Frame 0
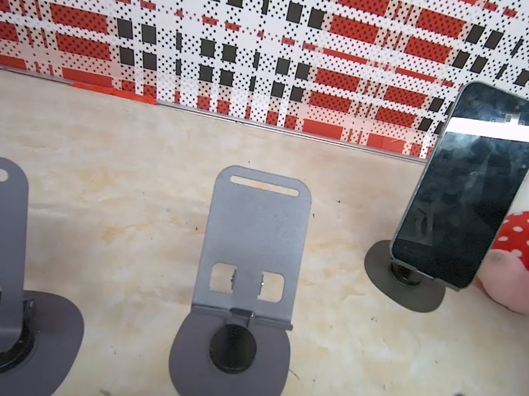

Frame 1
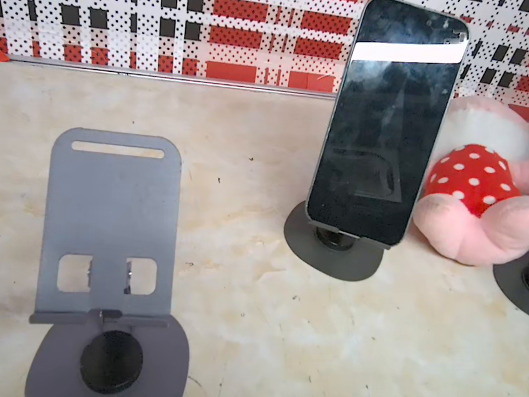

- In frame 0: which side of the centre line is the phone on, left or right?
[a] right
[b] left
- [a] right
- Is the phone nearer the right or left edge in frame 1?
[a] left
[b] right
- [b] right
